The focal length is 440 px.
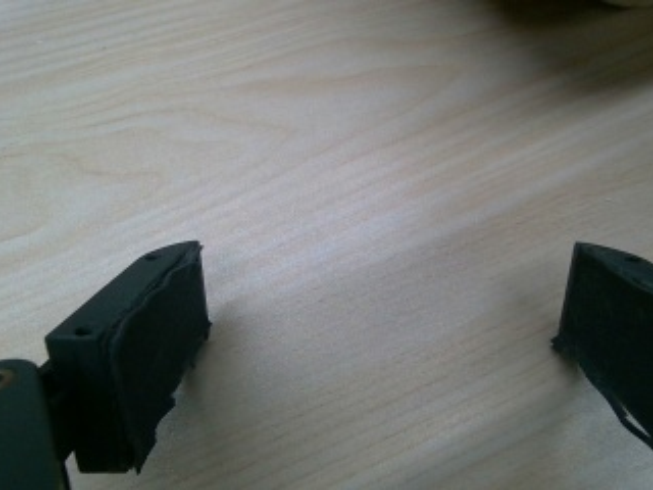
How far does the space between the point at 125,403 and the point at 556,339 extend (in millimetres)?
90

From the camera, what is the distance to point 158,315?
0.240 feet

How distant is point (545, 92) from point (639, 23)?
52 millimetres

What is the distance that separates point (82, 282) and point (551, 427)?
4.54 inches

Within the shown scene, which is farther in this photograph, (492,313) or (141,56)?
(141,56)

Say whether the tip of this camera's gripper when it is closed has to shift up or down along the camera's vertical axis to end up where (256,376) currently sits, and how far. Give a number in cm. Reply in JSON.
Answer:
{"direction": "down", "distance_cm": 2.2}

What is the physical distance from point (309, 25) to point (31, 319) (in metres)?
0.122

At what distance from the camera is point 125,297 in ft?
0.230

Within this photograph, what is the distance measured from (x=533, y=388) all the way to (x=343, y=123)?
3.45 inches

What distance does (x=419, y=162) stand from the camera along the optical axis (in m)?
0.125

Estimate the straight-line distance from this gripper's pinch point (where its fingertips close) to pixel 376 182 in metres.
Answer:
0.027

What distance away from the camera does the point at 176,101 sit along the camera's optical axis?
13.9 cm

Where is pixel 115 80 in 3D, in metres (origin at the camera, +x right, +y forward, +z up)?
(-0.067, 0.144, 0.053)

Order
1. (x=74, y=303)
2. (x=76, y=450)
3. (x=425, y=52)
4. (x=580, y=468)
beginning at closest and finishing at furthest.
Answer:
(x=76, y=450)
(x=580, y=468)
(x=74, y=303)
(x=425, y=52)

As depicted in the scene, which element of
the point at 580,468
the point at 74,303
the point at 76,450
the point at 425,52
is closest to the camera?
the point at 76,450

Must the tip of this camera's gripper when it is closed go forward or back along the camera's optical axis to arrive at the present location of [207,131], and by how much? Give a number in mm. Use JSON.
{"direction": "forward", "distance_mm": 20}

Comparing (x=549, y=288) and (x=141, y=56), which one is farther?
(x=141, y=56)

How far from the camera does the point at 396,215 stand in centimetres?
11.8

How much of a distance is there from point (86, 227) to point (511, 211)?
11.3 cm

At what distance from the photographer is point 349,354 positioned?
102 mm

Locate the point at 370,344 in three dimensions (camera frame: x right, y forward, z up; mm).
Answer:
(10, 103, -23)

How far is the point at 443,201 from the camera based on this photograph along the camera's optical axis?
0.119 meters

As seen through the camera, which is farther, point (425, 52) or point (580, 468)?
point (425, 52)

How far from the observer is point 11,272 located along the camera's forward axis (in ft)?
0.376

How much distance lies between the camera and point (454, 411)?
0.096 m

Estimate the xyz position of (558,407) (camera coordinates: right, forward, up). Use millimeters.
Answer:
(51, 95, -36)

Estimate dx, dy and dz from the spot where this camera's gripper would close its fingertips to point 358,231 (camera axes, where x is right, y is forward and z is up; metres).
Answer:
(-0.006, 0.003, 0.011)
